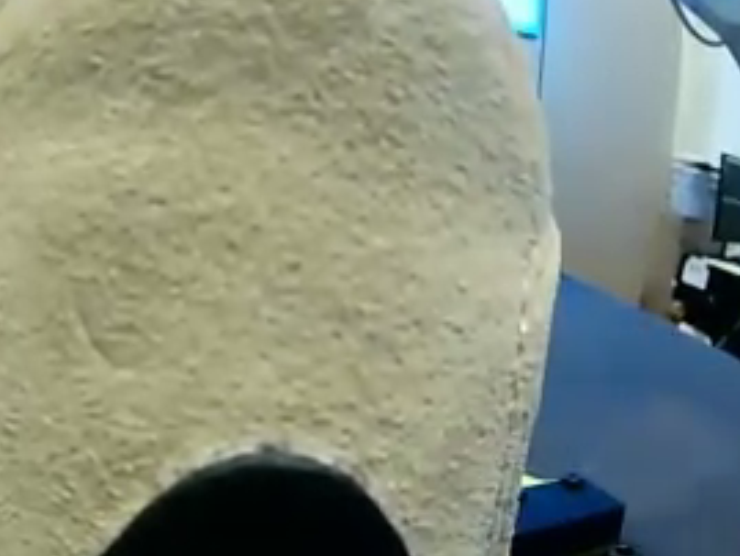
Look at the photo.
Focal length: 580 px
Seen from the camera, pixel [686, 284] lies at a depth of ninety inches.
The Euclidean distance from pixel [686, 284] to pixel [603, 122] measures thirty-two inches.
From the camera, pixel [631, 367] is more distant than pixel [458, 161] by ten inches.
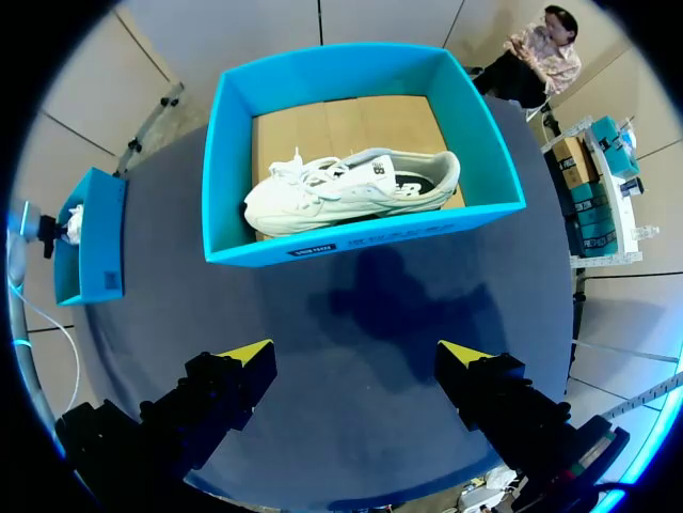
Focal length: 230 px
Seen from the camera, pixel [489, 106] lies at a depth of fifteen inches.
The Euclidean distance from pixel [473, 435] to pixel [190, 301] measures twenty-five inches.
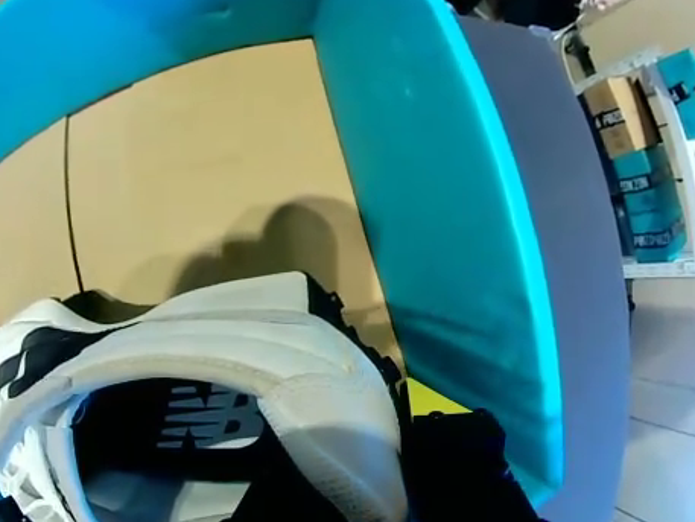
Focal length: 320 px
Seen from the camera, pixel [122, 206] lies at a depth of seven inches.
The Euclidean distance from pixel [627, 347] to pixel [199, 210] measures nineteen inches.
